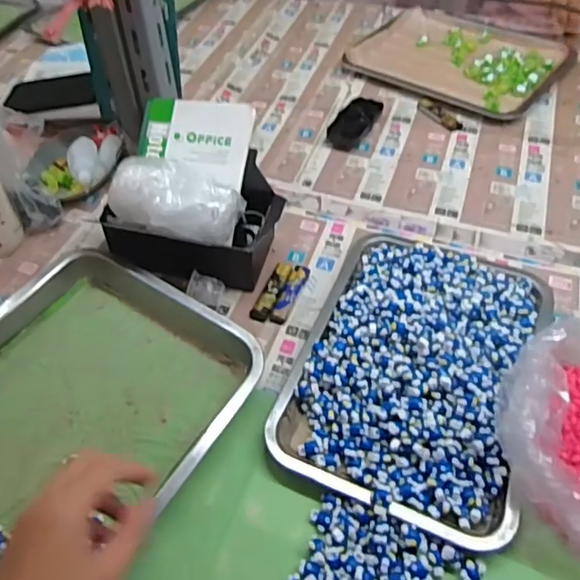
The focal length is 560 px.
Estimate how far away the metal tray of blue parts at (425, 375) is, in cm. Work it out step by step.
Edges: (513, 268), (399, 520)
True size ≈ 26.1 cm
Size in pixels = √((513 − 399)² + (520 − 268)²) = 277 px
Depth = focal length × true size ÷ size in pixels = 560 × 26.1 ÷ 277 = 52.8 cm
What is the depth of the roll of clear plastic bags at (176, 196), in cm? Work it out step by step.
Edges: (110, 183), (241, 216)
True size ≈ 14.8 cm
Size in pixels = √((241 − 110)² + (216 − 183)²) = 135 px
Depth = focal length × true size ÷ size in pixels = 560 × 14.8 ÷ 135 = 61.4 cm
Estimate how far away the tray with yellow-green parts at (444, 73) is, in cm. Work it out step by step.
Edges: (352, 44), (547, 89)
True size ≈ 33.3 cm
Size in pixels = √((547 − 352)² + (89 − 44)²) = 200 px
Depth = focal length × true size ÷ size in pixels = 560 × 33.3 ÷ 200 = 93.2 cm
